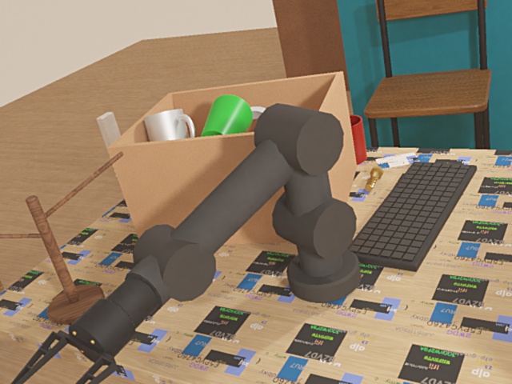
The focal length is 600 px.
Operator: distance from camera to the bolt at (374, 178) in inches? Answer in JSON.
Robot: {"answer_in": 48.1}
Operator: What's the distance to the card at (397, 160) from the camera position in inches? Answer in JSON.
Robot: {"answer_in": 51.7}
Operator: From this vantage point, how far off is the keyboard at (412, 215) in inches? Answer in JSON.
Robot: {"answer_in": 42.2}
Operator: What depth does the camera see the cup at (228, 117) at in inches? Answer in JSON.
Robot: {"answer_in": 44.5}
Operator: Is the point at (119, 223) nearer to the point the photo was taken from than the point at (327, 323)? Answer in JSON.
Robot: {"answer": false}
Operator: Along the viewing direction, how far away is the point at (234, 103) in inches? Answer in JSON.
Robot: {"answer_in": 45.5}
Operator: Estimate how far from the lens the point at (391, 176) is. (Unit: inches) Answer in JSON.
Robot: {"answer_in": 49.4}
